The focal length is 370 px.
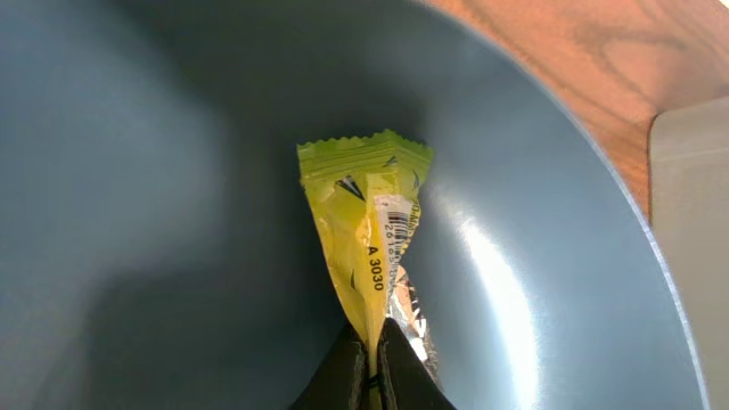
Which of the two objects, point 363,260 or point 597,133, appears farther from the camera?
point 597,133

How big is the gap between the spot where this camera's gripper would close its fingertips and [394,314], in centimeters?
1.0

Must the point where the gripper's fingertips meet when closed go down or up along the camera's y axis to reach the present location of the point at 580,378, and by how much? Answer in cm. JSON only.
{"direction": "down", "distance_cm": 2.0}

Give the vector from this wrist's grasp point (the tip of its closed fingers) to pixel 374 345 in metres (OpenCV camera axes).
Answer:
(0.002, -0.004, -0.016)

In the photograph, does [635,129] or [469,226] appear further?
[635,129]

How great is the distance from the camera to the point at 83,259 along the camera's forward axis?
0.086m

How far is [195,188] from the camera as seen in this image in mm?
99

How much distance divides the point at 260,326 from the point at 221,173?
4.4cm

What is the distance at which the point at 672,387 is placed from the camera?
0.334ft

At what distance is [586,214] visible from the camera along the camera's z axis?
10.3cm

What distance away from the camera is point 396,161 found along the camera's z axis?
3.62 inches

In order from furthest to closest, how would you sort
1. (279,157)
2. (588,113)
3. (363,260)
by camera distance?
(588,113) > (279,157) > (363,260)

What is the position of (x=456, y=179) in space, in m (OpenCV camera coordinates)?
(0.027, -0.008, 0.112)

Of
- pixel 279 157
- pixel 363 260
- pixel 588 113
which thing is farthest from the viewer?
pixel 588 113

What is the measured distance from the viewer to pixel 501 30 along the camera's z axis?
16.1cm

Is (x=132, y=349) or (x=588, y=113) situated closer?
(x=132, y=349)

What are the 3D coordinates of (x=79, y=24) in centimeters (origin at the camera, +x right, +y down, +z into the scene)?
(-7.0, -4.4, 8.9)

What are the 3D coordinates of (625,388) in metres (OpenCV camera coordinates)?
(0.076, 0.054, 0.108)

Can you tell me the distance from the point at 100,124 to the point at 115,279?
3.9 centimetres

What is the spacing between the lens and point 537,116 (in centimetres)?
9.5

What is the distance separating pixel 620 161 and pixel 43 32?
0.230 metres

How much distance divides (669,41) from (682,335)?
21.3cm

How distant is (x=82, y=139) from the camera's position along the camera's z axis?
0.089 meters

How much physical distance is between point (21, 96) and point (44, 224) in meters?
0.030

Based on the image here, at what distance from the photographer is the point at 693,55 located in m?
0.240

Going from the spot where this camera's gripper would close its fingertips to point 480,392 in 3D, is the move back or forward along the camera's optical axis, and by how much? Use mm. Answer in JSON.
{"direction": "forward", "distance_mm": 24}

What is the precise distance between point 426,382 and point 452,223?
6.4 centimetres
